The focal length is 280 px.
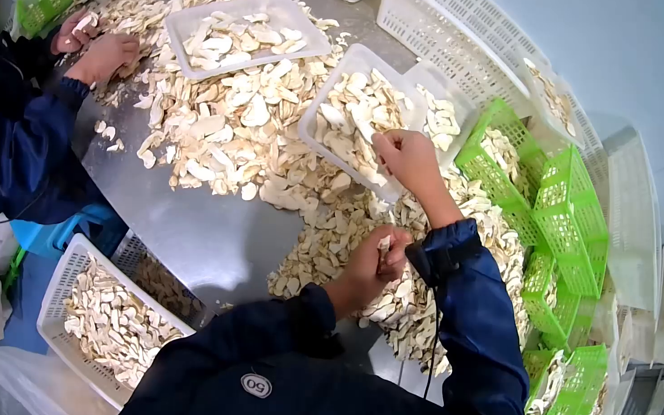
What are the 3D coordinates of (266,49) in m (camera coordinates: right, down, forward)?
(-0.110, -0.270, 0.407)

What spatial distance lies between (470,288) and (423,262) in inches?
3.56

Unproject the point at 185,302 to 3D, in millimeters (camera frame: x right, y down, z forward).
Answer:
(-567, 376, 923)

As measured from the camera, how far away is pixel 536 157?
0.587m

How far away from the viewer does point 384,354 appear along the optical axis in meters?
0.438

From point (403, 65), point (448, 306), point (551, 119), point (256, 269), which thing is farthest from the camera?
point (403, 65)

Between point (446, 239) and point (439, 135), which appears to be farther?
point (439, 135)

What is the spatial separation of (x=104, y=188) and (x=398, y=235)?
1.649ft

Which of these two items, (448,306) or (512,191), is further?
(512,191)

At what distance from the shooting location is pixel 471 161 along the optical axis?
570 mm

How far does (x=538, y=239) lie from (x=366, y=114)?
52.5 cm

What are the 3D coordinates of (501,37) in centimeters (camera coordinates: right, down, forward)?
(59.0, -57.4, 67.6)

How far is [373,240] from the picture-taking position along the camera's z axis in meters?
0.370

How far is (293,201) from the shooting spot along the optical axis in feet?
1.452

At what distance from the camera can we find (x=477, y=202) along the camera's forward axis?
21.11 inches

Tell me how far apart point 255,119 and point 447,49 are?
505mm

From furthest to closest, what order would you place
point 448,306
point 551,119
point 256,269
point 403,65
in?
point 403,65, point 551,119, point 256,269, point 448,306

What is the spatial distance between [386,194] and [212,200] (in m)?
0.289

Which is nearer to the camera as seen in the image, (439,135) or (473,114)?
(439,135)

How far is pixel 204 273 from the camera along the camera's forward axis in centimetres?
38.9

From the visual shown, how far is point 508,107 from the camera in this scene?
0.547 metres

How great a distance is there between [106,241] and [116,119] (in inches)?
28.93

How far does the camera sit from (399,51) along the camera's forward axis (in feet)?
2.040
